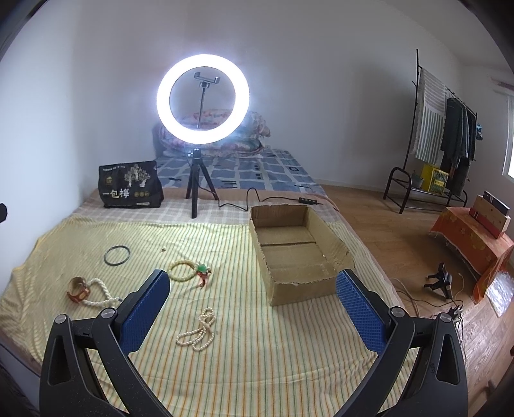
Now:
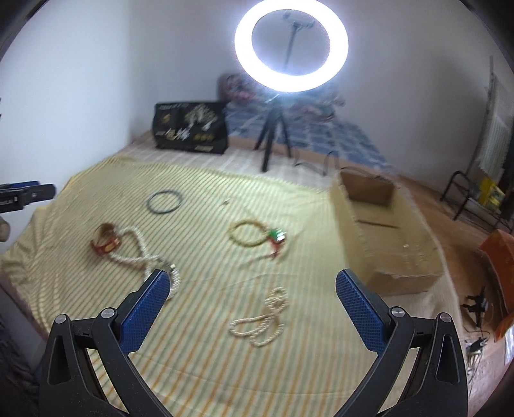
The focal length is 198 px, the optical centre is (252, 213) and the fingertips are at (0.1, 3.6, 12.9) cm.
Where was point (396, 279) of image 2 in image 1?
[297, 286]
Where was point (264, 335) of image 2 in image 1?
[201, 342]
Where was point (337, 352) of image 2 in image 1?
[262, 349]
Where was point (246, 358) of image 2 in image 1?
[191, 360]
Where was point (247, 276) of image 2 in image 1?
[183, 303]
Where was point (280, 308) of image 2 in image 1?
[210, 322]
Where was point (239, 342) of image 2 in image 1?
[184, 349]
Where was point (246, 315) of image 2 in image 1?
[186, 330]
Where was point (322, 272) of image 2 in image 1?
[242, 291]
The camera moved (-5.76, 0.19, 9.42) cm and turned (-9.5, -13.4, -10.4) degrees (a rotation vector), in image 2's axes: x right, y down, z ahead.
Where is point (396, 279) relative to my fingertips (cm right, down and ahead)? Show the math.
In image 1: (297, 286)
Lens distortion: too large to triangulate
Depth ~ 19.2 cm
Right of the camera ~ 18.2 cm
Down from the camera ~ 8.4 cm
From the fingertips = (right, down, depth) - fingertips = (18.2, 8.4, 19.2) - (0.1, 3.6, 12.9) = (18.1, 4.8, 6.3) cm
Between the fingers? no
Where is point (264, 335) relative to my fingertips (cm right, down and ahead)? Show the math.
In image 1: (201, 342)
Lens distortion: too large to triangulate
Depth ~ 19.2 cm
Right of the camera ~ 1.3 cm
Down from the camera ~ 13.7 cm
From the fingertips = (right, down, depth) - fingertips = (1.3, 13.7, 19.2) - (0.1, 3.6, 12.9) = (1.2, 10.1, 6.3) cm
Between the fingers? no
